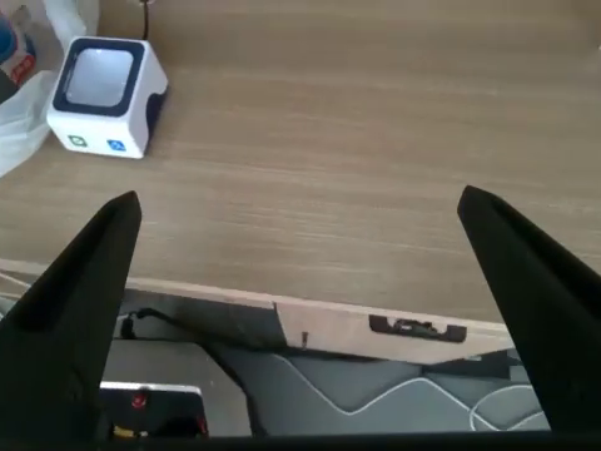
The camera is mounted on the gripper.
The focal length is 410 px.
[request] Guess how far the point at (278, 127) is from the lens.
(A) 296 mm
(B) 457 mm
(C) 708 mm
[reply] (B)
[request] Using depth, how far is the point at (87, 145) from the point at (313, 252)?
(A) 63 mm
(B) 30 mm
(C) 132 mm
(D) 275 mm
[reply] (D)
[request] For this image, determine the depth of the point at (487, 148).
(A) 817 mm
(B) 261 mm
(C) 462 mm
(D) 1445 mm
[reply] (C)
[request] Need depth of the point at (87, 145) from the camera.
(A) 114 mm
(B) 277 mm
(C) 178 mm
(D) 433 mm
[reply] (D)
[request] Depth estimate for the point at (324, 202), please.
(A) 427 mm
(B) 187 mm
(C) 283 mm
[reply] (A)
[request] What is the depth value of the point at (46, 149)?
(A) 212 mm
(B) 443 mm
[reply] (B)
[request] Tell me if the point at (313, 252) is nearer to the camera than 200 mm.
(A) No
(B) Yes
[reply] (A)
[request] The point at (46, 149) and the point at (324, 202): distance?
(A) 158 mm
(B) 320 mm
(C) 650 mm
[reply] (B)
